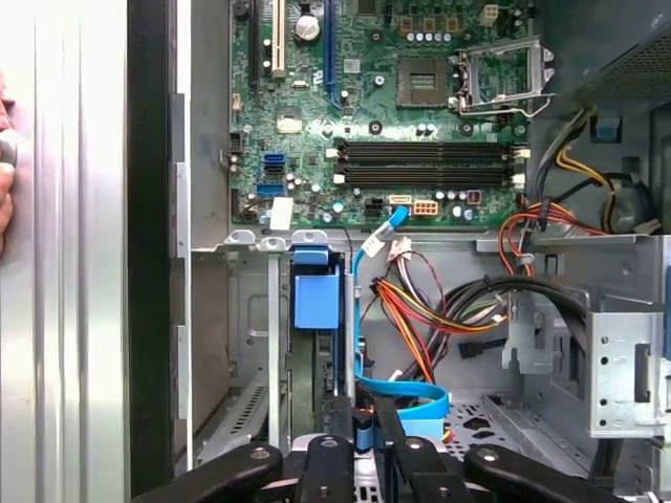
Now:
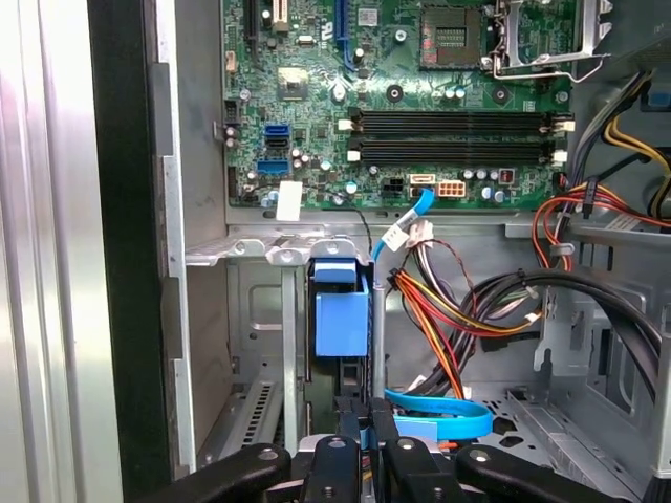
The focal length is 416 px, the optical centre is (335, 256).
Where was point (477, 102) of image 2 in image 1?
[446, 134]
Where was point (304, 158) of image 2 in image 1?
[297, 182]
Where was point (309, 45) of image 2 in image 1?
[303, 88]
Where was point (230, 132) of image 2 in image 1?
[234, 159]
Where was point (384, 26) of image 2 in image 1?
[365, 73]
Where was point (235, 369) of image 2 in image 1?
[233, 373]
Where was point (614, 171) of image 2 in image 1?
[571, 193]
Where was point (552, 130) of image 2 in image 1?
[511, 157]
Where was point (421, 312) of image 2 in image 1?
[398, 313]
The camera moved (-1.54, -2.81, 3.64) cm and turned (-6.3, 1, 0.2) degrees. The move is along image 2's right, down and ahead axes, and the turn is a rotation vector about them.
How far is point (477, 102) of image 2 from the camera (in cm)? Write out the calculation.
In image 1: (446, 134)
Lens distortion: small
With the camera's turn undone = (446, 134) rotated by (6.3, -1, -0.2) degrees = (442, 83)
Shift in x = 442 - 477 = -35 px
Pixels from centre = 442 - 335 = 107 px
Depth = (focal length × move right - pixels from centre × move ahead) / shift = (416 × (-1.54) - 107 × 3.64) / (-35) = (-640.64 - 389.48) / (-35) = -1030.12 / (-35) = 29.4 cm
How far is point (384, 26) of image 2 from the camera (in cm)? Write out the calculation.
In image 1: (365, 73)
Lens distortion: small
With the camera's turn undone = (365, 73) rotated by (6.3, -1, -0.2) degrees = (358, 16)
Shift in x = 358 - 384 = -26 px
Pixels from centre = 358 - 335 = 23 px
Depth = (focal length × move right - pixels from centre × move ahead) / shift = (416 × (-1.54) - 23 × 3.64) / (-26) = (-640.64 - 83.72) / (-26) = -724.36 / (-26) = 27.9 cm
